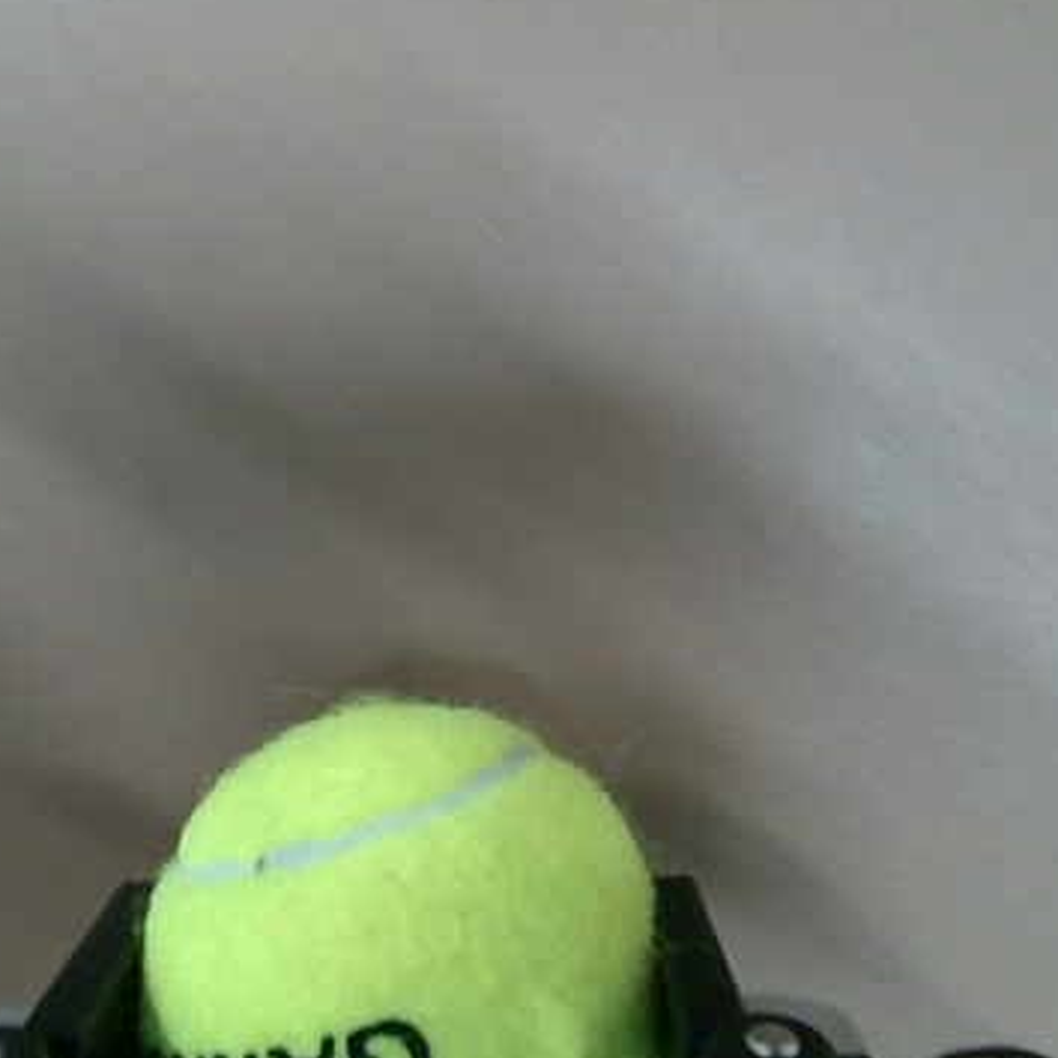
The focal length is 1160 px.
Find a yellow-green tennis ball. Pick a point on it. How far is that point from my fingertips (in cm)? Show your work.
Where the fingertips would meet: at (408, 931), depth ≈ 16.4 cm
Yellow-green tennis ball: at (401, 910), depth ≈ 11.1 cm
Forward = object depth − fingertip depth = 11.1 − 16.4 = -5.3 cm
Right of the fingertips ≈ 0.3 cm
Down from the fingertips ≈ -2.1 cm
Distance = √(forward² + right² + down²) = √((-5.3)² + 0.3² + (-2.1)²) = 5.7 cm
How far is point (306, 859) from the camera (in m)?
0.115
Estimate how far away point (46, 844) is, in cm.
19.9
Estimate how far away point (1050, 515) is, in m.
0.174
